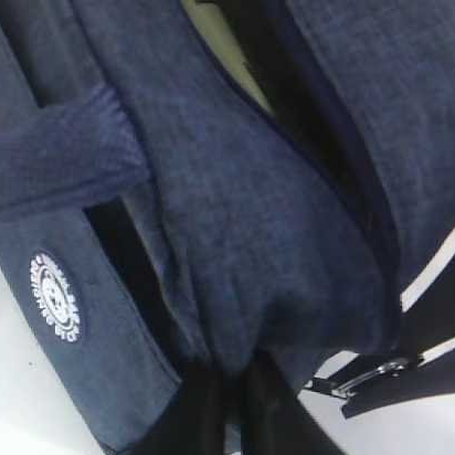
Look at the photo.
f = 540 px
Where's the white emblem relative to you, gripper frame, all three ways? left: 0.049 m, up: 0.010 m, forward: 0.033 m
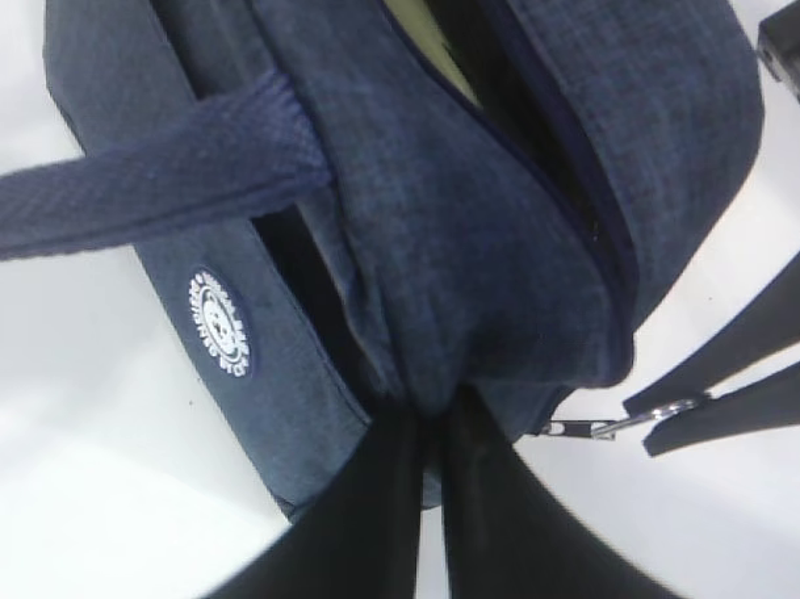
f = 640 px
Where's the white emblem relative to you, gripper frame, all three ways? left: 0.049 m, up: 0.010 m, forward: 0.033 m
